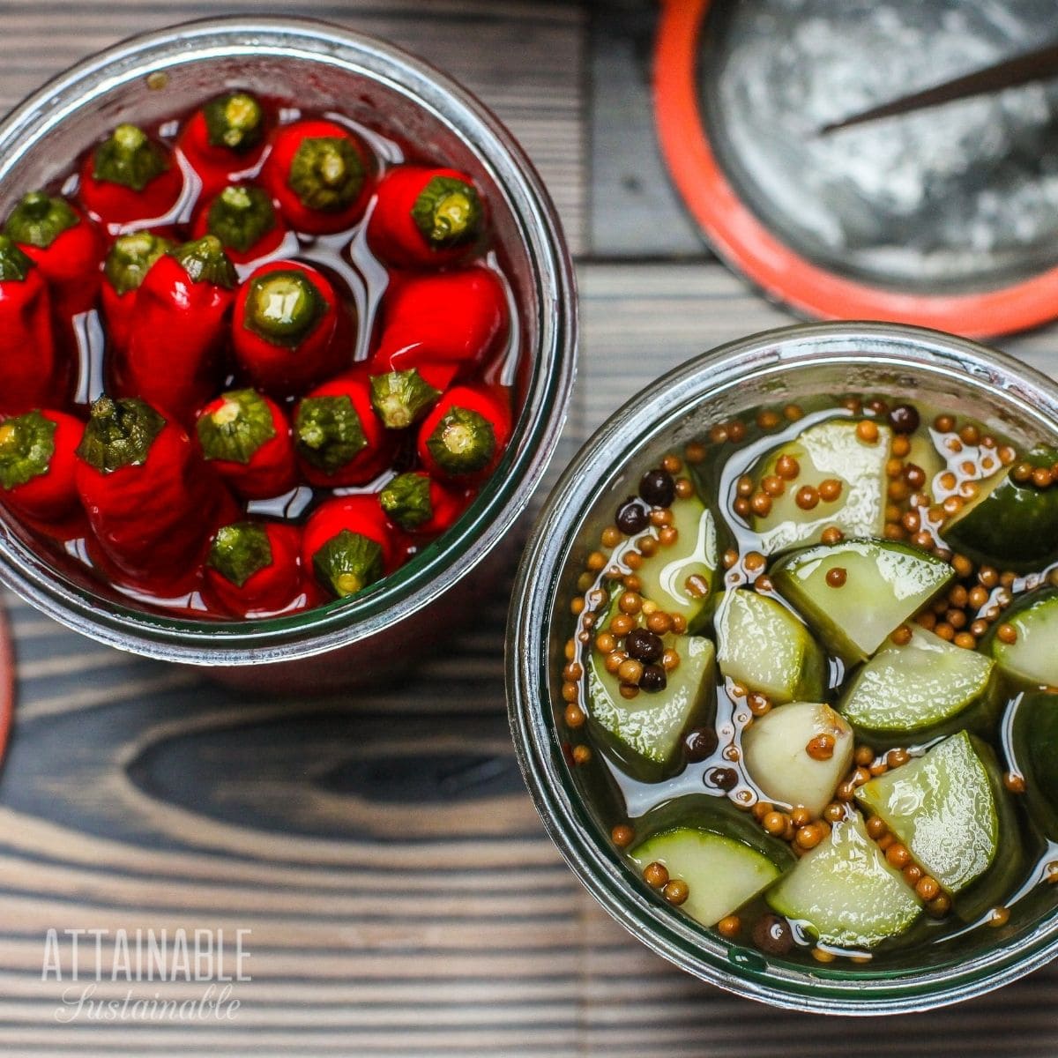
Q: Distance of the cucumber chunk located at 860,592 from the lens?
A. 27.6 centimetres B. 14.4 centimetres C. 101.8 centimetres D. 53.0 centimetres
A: A.
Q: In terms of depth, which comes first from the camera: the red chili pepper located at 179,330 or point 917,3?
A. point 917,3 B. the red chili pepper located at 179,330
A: B.
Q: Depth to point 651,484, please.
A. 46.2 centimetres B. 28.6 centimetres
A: B.
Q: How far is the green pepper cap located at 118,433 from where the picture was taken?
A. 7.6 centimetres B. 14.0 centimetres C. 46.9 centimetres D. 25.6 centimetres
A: D.
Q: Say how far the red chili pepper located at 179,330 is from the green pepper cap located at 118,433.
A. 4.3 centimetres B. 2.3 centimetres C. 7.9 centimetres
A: B.
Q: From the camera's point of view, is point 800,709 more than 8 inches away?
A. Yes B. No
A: A.
